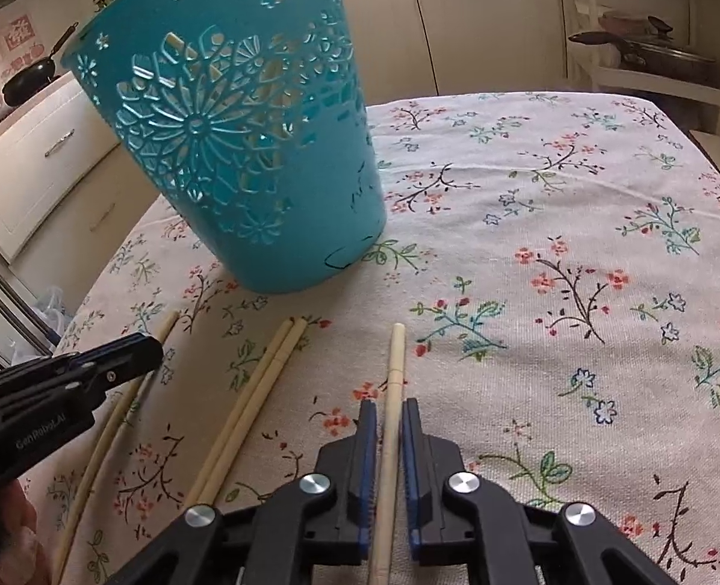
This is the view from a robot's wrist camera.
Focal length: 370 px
(1) Tell me which of pixel x=436, y=537 and pixel x=368, y=264 is more distant from the lens. Tell me briefly.
Solution: I'd go with pixel x=368, y=264.
(2) From where this photo was taken, how far away is pixel x=447, y=561? Give it in centimetres. Roughly is fine. Tell me briefly.
Solution: Close to 6 cm.
(3) Measured from the camera, is pixel x=295, y=268 farther than pixel x=466, y=507?
Solution: yes
(4) Give me the depth of pixel x=206, y=238. Give it in centimetres. Roughly is fine. Tell me briefly.
Solution: Its depth is about 17 cm.
